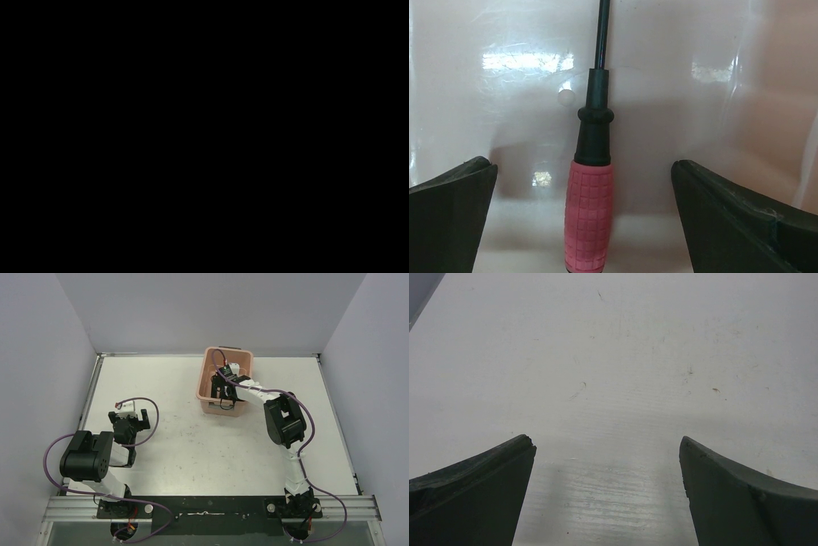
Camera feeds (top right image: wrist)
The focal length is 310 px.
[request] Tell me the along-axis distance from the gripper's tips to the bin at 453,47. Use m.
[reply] 0.034m
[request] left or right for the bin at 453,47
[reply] left
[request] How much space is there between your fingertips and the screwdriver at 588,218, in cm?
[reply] 2.6cm
